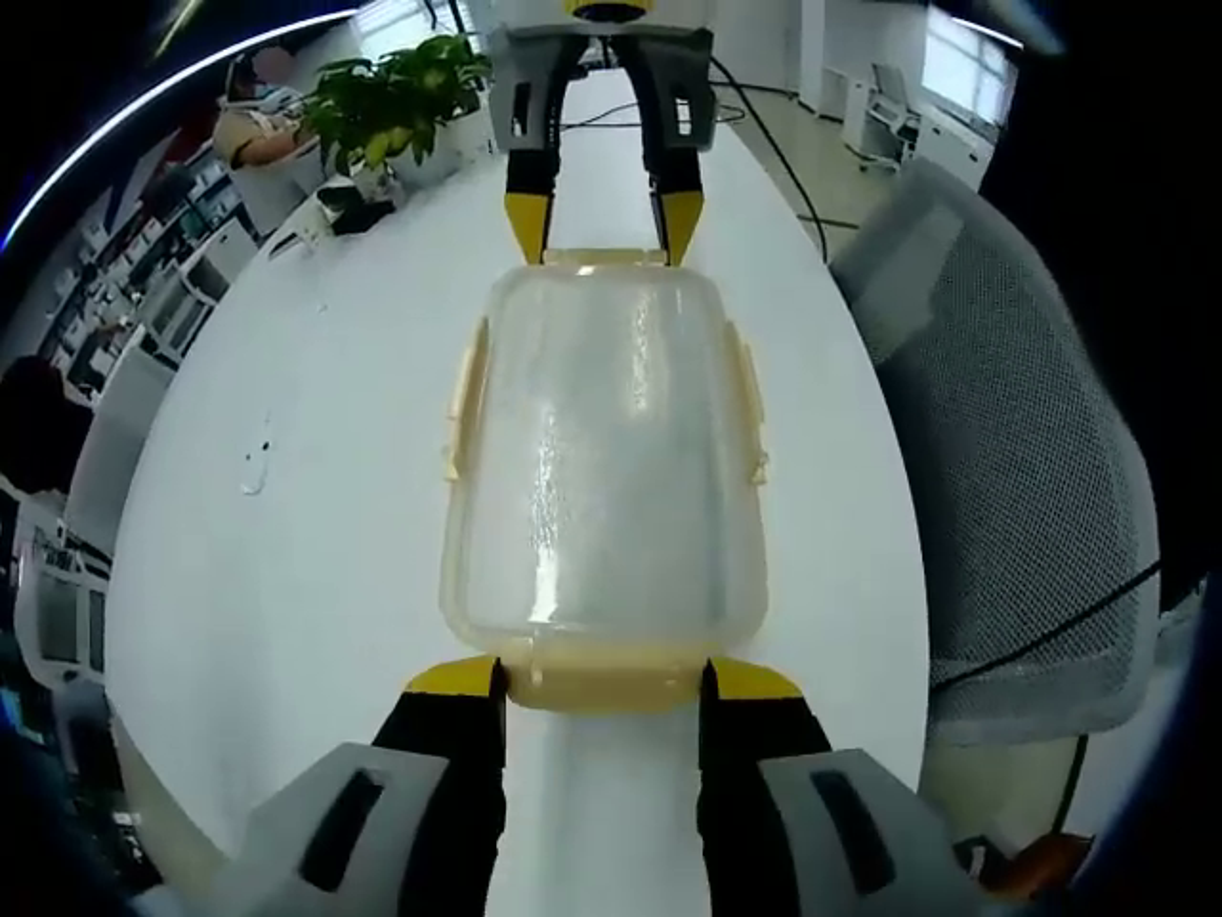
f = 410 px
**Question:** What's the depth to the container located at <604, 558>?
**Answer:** 125 mm.

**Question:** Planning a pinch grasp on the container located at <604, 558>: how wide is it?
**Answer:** 106 mm.

